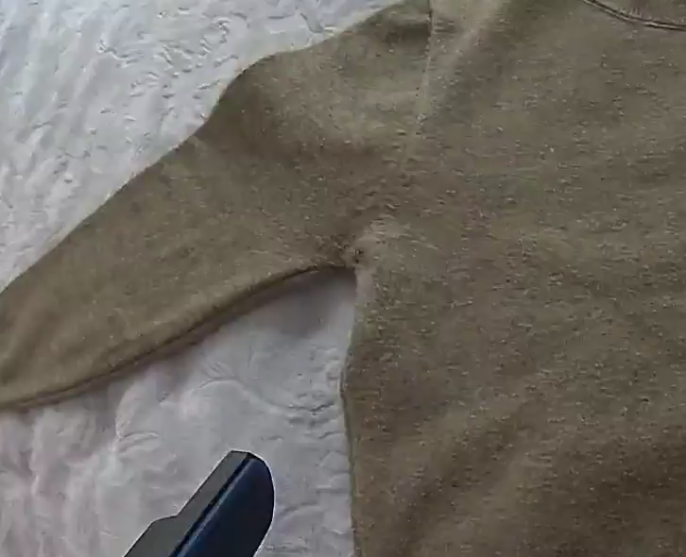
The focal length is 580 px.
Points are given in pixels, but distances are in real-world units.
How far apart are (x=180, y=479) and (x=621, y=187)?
0.29 metres

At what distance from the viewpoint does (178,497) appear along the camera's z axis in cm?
32.4

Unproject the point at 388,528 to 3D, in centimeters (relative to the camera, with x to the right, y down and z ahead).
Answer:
(1.7, 11.8, 25.9)

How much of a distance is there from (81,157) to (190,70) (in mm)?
119

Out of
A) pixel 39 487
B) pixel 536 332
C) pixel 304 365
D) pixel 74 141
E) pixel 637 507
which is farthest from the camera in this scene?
pixel 74 141

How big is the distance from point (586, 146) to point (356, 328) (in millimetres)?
150

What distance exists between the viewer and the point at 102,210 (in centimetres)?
41.1

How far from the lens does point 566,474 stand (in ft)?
0.75

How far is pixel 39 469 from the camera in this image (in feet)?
1.25

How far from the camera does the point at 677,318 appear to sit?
0.23 meters

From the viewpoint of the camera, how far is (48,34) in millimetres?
542

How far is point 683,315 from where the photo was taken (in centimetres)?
22.7

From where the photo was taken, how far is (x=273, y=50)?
0.39 meters

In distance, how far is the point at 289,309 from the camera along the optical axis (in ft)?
1.07

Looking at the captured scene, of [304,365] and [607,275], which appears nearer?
[607,275]

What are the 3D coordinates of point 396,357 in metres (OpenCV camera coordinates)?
(0.025, 0.038, 0.280)

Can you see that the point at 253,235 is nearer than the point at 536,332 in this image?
No

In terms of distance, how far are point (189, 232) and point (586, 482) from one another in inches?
10.84

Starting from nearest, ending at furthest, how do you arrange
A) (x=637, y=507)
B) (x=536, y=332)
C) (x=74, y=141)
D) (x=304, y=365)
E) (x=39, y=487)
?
(x=637, y=507)
(x=536, y=332)
(x=304, y=365)
(x=39, y=487)
(x=74, y=141)

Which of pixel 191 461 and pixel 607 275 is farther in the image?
pixel 191 461

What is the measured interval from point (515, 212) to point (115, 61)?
0.38 metres

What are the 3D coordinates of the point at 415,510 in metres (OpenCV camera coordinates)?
(0.030, 0.108, 0.256)

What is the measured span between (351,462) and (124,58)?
1.264 ft
